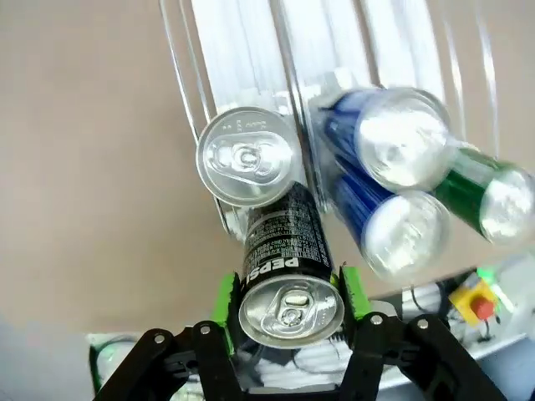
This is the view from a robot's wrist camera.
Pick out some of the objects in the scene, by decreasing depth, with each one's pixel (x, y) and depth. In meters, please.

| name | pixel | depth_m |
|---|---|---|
| silver can | [247, 156] | 0.152 |
| blue can | [399, 236] | 0.149 |
| green can | [496, 198] | 0.140 |
| blue can | [402, 139] | 0.131 |
| silver can | [290, 299] | 0.128 |

